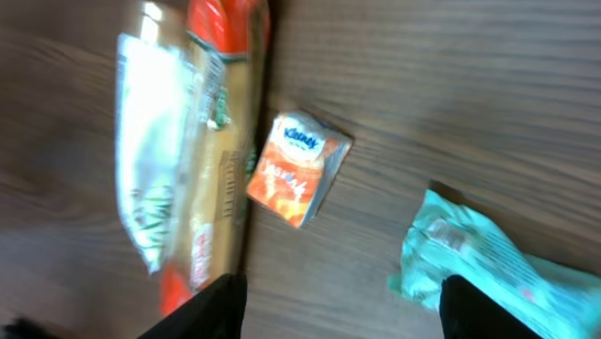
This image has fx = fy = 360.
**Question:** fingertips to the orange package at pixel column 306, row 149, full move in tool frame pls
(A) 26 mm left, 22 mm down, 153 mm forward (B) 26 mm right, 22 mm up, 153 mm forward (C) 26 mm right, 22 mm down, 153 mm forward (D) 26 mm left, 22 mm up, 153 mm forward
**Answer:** (A)

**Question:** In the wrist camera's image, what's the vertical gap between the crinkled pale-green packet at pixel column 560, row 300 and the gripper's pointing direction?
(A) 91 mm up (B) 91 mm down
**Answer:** (B)

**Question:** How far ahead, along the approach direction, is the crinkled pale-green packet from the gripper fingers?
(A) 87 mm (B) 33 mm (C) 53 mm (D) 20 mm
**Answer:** (A)

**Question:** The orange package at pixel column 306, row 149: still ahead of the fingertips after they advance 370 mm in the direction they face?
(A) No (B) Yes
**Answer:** (A)

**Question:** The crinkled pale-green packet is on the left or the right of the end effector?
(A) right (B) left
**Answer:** (A)

